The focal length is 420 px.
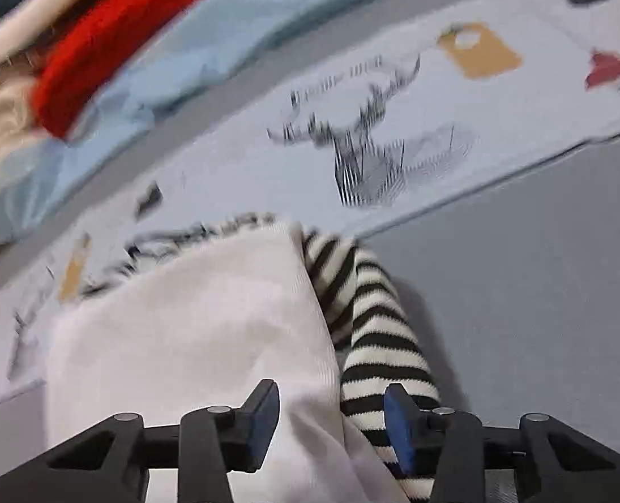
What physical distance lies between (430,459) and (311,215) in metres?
0.281

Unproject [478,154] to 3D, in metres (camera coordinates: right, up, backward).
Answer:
(0.124, 0.075, -0.294)

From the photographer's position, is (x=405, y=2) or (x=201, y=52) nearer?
(x=405, y=2)

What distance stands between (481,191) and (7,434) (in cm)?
66.3

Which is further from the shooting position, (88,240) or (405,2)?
(88,240)

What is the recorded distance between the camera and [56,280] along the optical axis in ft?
1.998

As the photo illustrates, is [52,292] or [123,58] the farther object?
[123,58]

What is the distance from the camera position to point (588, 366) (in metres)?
0.175

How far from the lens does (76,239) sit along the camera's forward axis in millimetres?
651

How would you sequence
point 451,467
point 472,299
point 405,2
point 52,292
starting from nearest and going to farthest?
point 451,467 → point 472,299 → point 405,2 → point 52,292

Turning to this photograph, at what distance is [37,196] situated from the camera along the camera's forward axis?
87.4 centimetres

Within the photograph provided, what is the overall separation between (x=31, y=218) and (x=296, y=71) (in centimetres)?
77.7

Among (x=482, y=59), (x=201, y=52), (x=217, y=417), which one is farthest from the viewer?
(x=201, y=52)

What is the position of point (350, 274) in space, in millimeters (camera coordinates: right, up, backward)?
(22, -13, -231)

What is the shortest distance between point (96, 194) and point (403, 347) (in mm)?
713

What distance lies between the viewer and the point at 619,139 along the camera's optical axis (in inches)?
9.19

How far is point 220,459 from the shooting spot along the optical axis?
0.070 m

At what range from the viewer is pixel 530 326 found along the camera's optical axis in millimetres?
206

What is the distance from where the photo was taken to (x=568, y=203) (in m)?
0.232

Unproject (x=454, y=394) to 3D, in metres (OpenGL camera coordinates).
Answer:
(0.076, -0.075, -0.207)

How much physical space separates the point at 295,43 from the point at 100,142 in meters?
0.474

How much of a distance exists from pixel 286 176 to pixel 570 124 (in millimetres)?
257

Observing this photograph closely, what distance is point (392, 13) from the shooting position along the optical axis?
0.509m
